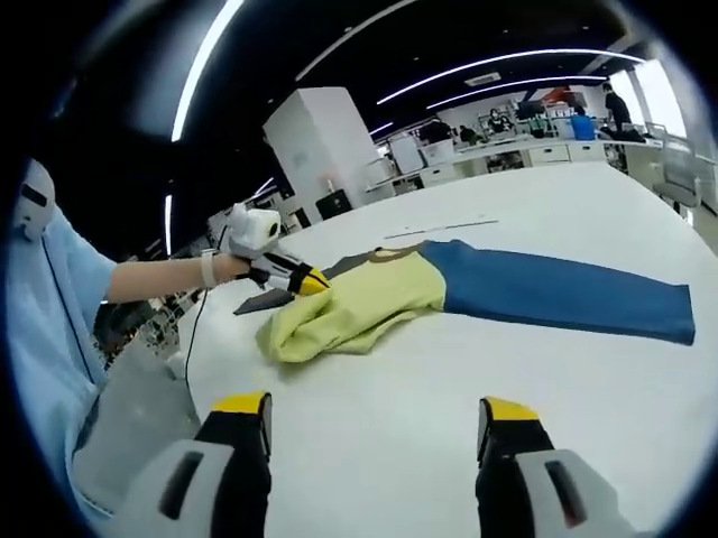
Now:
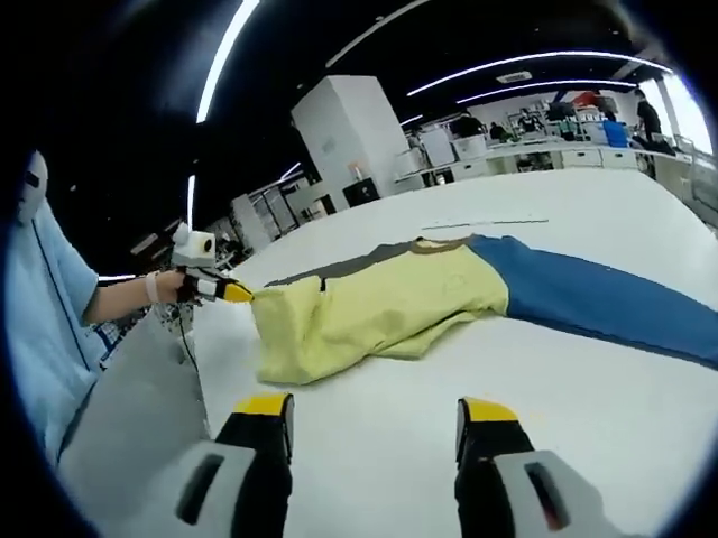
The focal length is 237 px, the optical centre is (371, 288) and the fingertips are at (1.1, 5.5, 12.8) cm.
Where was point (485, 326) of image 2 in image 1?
[425, 322]
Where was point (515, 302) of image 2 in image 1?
[452, 298]
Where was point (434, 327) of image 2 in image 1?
[379, 326]
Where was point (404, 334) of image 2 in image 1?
[354, 333]
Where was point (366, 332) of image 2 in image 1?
[323, 333]
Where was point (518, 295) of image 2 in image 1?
[456, 292]
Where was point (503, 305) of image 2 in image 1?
[440, 302]
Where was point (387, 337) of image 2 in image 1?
[341, 336]
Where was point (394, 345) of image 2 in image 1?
[345, 342]
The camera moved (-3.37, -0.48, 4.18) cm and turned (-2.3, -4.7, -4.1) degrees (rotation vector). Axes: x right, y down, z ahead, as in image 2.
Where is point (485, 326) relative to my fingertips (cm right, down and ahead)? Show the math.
In image 1: (425, 322)
Lens distortion: too large to triangulate
Depth: about 21.3 cm
Right of the camera: about 11.2 cm
Down from the camera: about 3.8 cm
From the fingertips = (right, down, depth) - fingertips = (11.2, 3.8, 21.3) - (1.1, 5.5, 12.8) = (10.1, -1.7, 8.5) cm
Between the fingers? no
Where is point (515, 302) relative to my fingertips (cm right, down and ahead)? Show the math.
In image 1: (452, 298)
Lens distortion: too large to triangulate
Depth: about 20.7 cm
Right of the camera: about 14.4 cm
Down from the camera: about 1.4 cm
From the fingertips = (right, down, depth) - fingertips = (14.4, 1.4, 20.7) - (1.1, 5.5, 12.8) = (13.3, -4.1, 7.9) cm
Between the fingers? no
